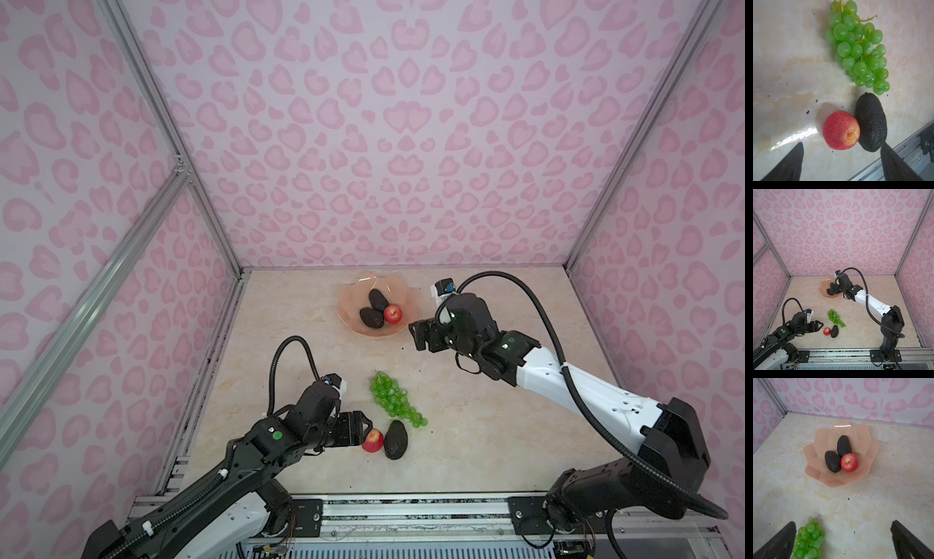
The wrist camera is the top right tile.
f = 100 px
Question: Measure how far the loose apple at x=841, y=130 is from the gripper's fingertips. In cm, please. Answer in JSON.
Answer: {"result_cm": 4.0}

